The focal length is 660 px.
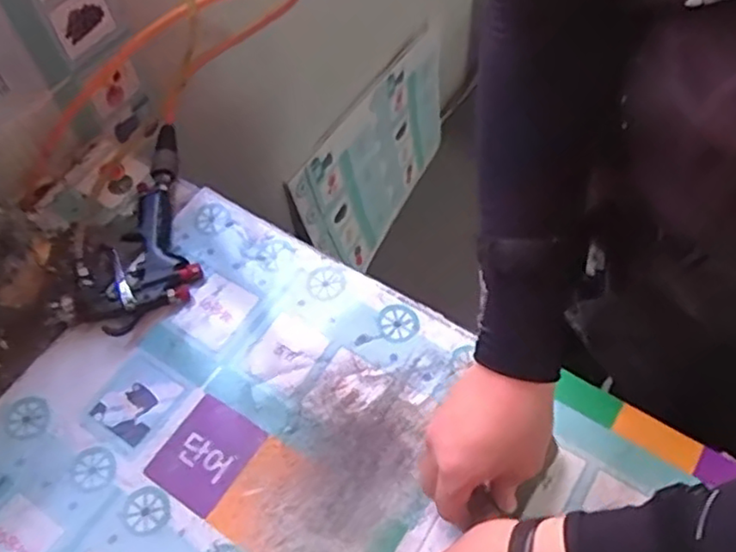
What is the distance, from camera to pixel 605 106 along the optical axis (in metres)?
0.423

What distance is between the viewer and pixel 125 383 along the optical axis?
59.6cm

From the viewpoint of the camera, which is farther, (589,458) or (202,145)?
(202,145)

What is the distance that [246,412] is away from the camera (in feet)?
1.888

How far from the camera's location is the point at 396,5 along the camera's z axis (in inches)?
47.03

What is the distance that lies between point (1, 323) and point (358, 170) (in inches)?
31.52

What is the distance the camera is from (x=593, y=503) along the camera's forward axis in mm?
533

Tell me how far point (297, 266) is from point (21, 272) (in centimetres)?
24.3

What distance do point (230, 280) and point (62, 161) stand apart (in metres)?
0.236

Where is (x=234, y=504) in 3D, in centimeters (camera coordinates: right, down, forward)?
(-10.8, 18.5, 53.7)

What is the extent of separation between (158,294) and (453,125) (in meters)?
1.266

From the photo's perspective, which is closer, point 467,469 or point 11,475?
point 467,469

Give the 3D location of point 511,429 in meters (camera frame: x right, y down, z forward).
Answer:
(0.096, 0.103, 0.445)

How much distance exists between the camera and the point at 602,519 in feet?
1.198

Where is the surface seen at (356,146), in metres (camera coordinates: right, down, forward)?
(-0.022, -0.242, 1.241)

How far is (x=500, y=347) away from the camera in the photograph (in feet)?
1.559

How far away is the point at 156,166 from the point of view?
679 millimetres

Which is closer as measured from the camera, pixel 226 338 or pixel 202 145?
pixel 226 338

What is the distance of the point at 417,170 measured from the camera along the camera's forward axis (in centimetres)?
151.8

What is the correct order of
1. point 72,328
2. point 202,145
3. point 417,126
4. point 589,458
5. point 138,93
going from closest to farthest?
point 589,458 → point 72,328 → point 138,93 → point 202,145 → point 417,126

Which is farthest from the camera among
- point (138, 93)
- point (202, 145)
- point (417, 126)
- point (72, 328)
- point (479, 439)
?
point (417, 126)

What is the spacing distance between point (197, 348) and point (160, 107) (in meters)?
0.316

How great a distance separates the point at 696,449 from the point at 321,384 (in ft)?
1.047
